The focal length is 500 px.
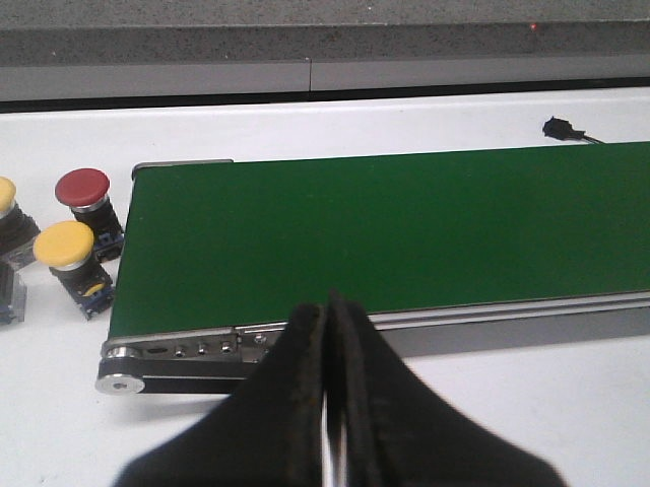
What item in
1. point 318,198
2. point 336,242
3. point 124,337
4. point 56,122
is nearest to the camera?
point 124,337

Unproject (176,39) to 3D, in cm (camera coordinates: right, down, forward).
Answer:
(-14.8, -18.0, 49.6)

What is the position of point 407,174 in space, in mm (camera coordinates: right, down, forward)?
(67, -39, 410)

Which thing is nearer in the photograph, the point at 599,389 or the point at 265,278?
the point at 265,278

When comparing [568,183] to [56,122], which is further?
[56,122]

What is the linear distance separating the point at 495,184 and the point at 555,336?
0.415ft

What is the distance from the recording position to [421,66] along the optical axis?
56.6cm

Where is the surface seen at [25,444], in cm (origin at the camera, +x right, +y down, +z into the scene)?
(-19.7, 14.7, 32.8)

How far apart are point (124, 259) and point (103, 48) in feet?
0.853

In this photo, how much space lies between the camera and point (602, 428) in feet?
1.153

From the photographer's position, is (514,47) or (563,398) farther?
(514,47)

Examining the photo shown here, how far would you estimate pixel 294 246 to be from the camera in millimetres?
359

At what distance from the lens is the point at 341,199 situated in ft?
1.277

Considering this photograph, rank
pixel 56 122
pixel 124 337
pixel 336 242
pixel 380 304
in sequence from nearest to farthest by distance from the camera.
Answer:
pixel 124 337 < pixel 380 304 < pixel 336 242 < pixel 56 122

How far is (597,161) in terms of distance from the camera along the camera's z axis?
42.7 cm

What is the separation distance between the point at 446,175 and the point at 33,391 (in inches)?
13.68

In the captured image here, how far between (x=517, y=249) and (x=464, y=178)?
7.6 centimetres

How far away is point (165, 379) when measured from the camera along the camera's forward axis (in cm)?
30.3

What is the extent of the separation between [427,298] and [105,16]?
407mm

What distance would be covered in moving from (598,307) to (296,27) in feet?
1.211

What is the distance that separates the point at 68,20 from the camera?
18.88 inches

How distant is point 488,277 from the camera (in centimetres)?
34.8

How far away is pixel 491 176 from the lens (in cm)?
41.2
